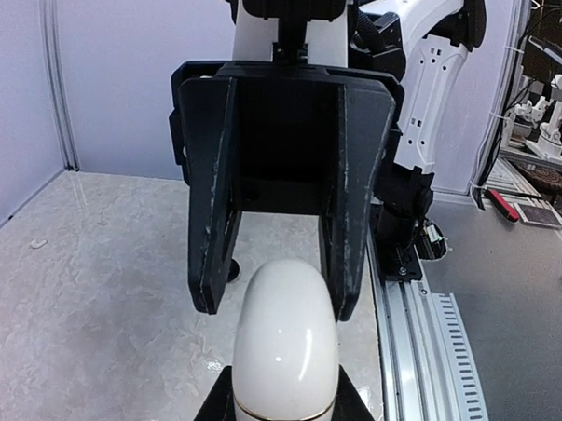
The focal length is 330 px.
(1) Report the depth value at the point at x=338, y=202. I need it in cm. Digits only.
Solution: 9.0
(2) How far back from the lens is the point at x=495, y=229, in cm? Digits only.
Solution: 59.1
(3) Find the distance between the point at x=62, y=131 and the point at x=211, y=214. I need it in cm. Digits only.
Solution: 84.9
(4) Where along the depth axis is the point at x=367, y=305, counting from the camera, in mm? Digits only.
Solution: 429
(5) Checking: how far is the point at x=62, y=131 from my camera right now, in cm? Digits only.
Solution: 70.5
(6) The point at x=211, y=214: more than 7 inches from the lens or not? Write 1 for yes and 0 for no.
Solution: 0
